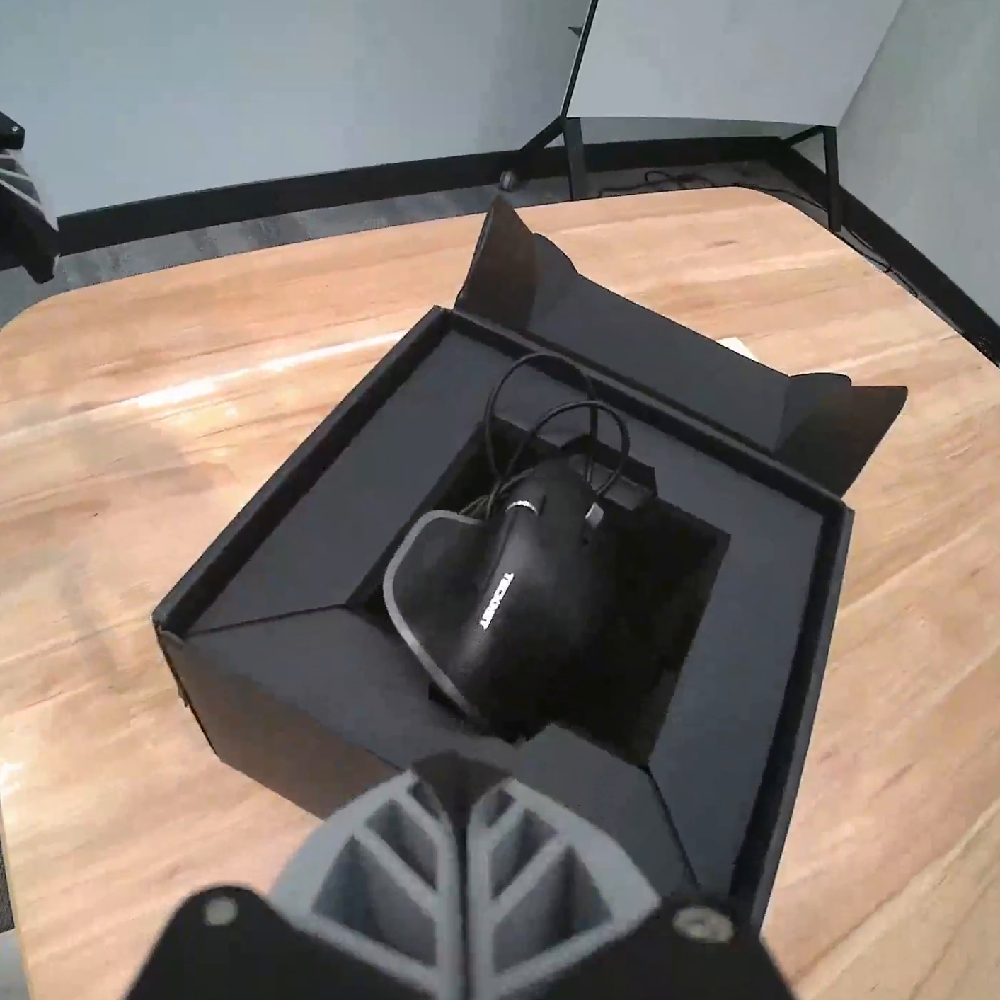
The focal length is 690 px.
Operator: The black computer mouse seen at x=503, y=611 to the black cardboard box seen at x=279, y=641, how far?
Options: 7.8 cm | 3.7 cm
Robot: 7.8 cm
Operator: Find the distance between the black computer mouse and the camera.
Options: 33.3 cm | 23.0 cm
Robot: 23.0 cm
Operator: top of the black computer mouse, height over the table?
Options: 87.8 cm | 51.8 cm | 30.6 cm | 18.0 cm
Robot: 18.0 cm
